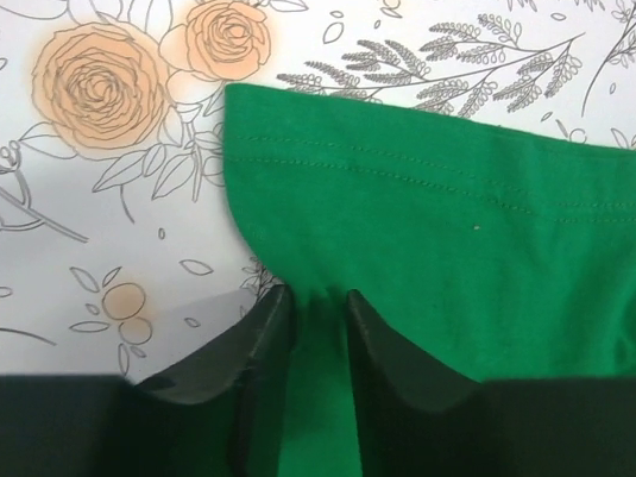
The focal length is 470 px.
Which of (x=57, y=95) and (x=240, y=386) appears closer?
(x=240, y=386)

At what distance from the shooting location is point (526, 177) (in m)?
0.16

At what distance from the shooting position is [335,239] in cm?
15.3

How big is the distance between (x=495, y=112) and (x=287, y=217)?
0.272ft

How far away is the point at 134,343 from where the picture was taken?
14.5 cm

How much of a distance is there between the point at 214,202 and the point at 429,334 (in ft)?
0.28

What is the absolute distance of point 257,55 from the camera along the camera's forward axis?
0.15 m

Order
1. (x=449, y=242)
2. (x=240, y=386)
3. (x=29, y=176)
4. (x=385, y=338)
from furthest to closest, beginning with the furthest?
(x=449, y=242) > (x=29, y=176) > (x=385, y=338) > (x=240, y=386)

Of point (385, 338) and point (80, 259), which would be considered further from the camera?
point (80, 259)

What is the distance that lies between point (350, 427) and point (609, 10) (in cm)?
17.7

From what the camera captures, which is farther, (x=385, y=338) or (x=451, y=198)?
(x=451, y=198)

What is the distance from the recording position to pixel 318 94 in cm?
15.2

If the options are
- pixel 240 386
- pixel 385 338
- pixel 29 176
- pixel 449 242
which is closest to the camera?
pixel 240 386

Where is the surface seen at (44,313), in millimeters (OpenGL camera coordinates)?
(-83, -23, -140)

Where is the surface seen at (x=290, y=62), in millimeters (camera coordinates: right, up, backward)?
(-9, 57, -150)

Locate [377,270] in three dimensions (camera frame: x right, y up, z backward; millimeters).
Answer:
(20, -11, -156)

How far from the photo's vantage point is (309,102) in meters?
0.15

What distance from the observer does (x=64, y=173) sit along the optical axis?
0.458 feet

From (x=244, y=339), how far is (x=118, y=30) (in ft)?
0.34

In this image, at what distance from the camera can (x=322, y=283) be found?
153 millimetres

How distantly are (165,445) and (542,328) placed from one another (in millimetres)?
154

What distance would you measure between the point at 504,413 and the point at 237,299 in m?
0.12

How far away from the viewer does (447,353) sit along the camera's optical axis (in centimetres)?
16.2
